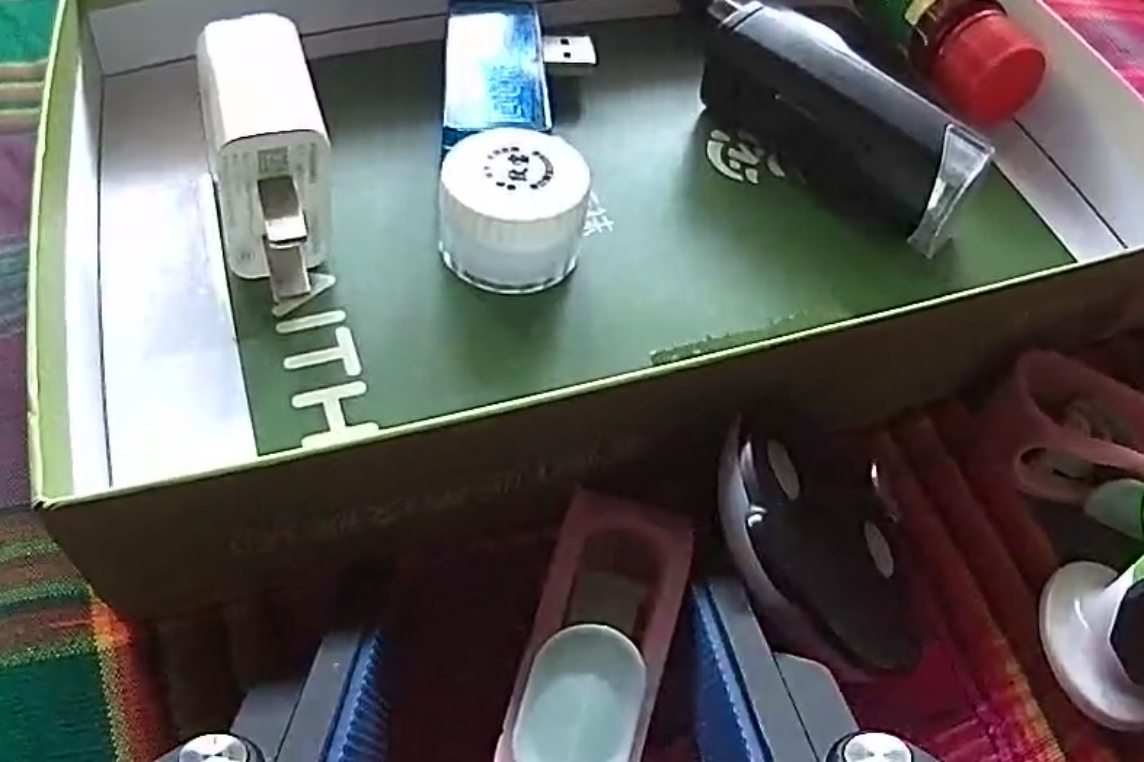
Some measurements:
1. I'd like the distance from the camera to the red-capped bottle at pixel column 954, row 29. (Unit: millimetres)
205 millimeters
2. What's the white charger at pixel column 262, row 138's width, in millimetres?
20 millimeters
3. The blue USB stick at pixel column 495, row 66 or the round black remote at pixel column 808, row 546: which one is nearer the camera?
the round black remote
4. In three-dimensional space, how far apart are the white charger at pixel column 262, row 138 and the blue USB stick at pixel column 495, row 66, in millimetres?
63 millimeters
